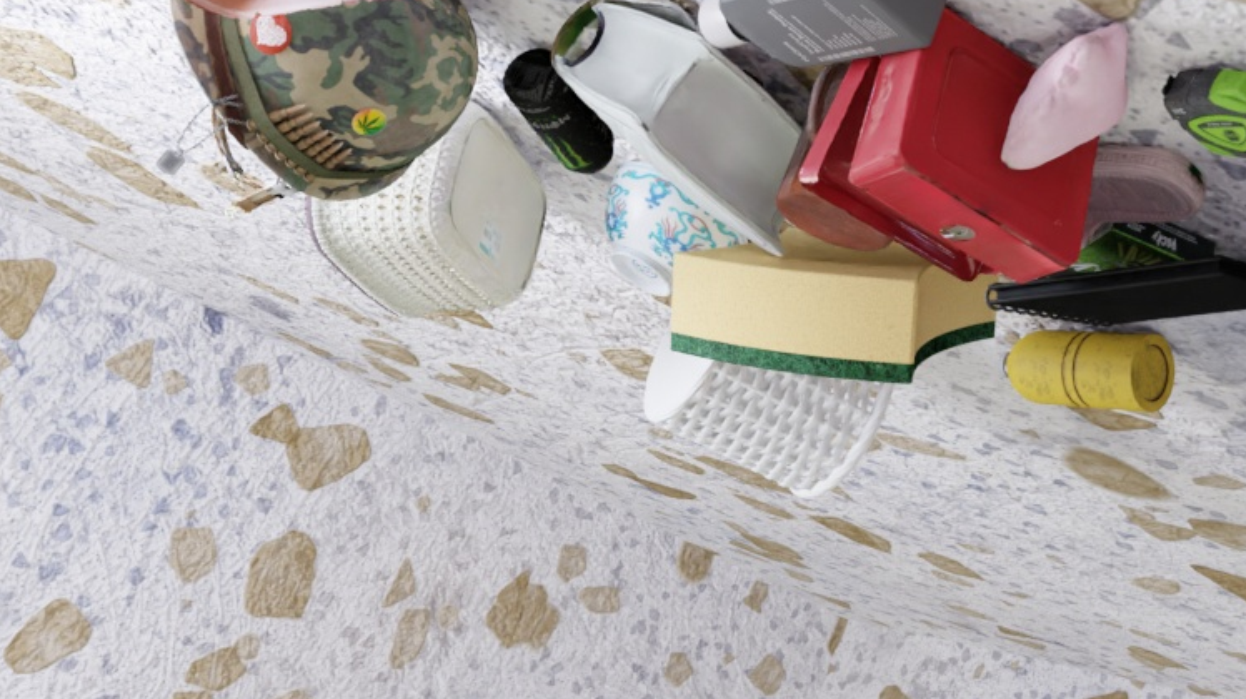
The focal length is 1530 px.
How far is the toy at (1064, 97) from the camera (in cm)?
91.7
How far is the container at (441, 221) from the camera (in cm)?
141.5
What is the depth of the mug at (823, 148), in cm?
106.2
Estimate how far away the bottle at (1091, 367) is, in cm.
138.6
